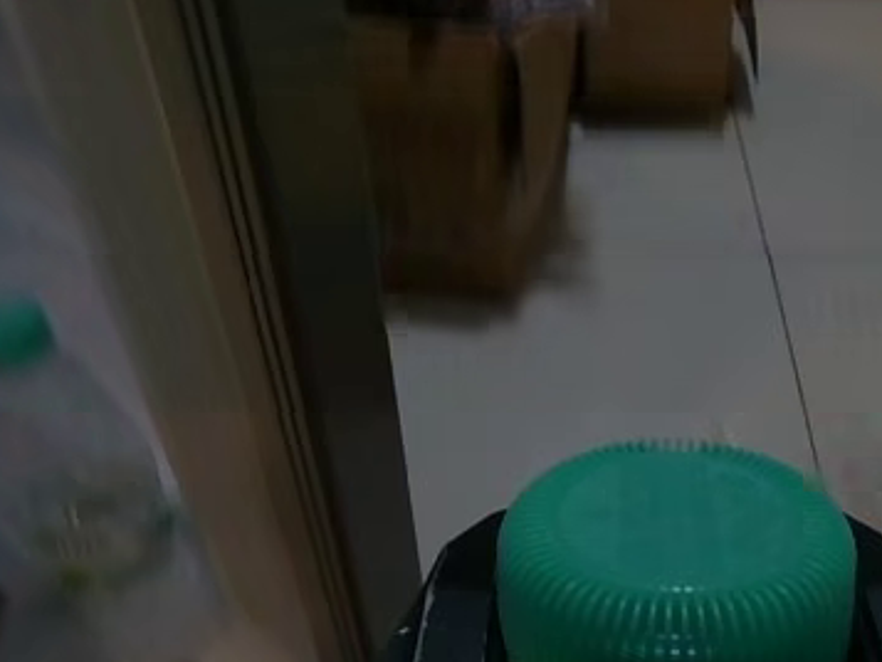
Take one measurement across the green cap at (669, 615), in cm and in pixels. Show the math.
Actual span ≈ 2.5 cm
Edges: (500, 608), (848, 624)
Span in the image = sqrt((848 - 500)^2 + (624 - 608)^2) = 348 px
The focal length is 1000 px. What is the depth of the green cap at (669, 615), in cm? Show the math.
Distance from the camera = focal length * actual span / span in the image = 1000 * 2.5 / 348 = 7.2 cm
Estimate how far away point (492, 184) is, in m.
1.13
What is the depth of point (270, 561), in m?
0.49
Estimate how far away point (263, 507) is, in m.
0.46
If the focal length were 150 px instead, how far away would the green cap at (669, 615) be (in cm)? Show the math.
Distance from the camera = focal length * actual span / span in the image = 150 * 2.5 / 348 = 1.1 cm
